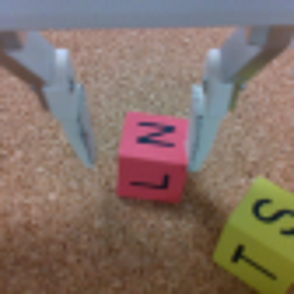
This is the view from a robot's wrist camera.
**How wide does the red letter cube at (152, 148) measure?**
30 mm.

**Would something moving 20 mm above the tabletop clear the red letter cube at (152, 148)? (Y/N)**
N.

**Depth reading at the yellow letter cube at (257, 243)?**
156 mm.

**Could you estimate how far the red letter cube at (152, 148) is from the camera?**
180 mm.

